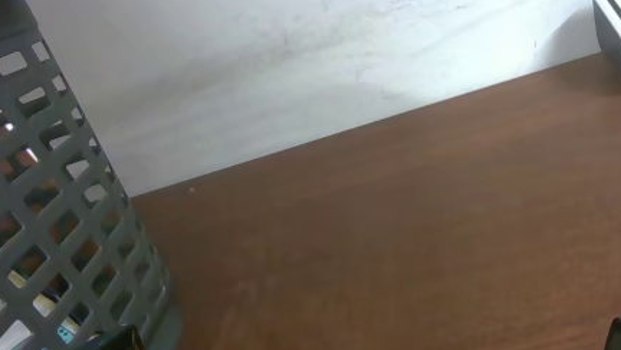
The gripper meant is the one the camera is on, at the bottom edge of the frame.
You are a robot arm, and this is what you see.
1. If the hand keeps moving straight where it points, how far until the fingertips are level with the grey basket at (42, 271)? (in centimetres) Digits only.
15
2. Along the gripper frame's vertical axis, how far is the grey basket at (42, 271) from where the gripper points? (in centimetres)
9 down
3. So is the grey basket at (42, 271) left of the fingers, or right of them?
left
